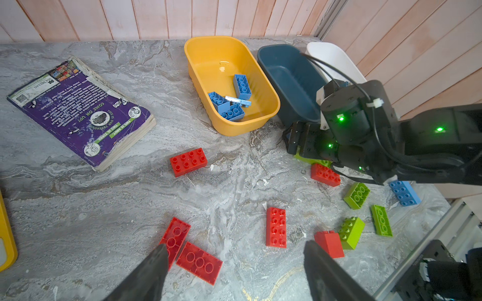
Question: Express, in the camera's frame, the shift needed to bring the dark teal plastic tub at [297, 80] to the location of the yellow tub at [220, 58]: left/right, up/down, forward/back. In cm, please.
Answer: Left: 23.5 centimeters, up: 3.4 centimeters, back: 6.1 centimeters

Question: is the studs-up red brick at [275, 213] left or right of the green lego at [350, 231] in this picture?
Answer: Left

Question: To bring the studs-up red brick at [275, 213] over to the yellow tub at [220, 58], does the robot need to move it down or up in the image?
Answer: Up

